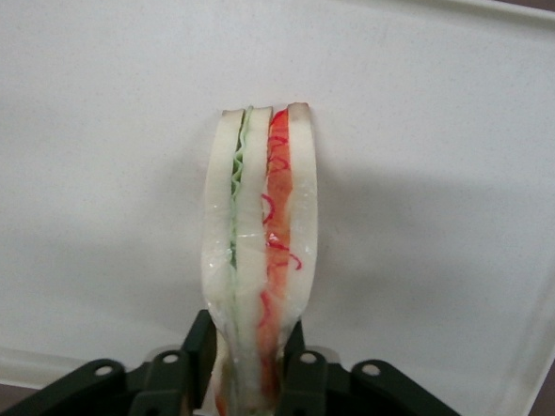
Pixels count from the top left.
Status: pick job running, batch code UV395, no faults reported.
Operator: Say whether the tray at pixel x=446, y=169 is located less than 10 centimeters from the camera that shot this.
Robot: no
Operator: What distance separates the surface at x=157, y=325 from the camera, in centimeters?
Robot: around 23.4 centimeters
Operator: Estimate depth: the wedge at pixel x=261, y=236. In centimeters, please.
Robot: around 14.6 centimeters
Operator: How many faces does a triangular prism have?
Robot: Five faces
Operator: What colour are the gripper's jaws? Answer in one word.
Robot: Black
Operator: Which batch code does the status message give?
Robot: The batch code is UV395.
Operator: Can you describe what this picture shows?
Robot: A gripper's jaws are around a wrapped sandwich with green and orange-red fillings, above a pale tray-like surface.
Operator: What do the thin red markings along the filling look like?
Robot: Curly, squiggly lines
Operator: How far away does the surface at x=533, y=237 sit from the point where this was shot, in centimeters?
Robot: around 21.1 centimeters
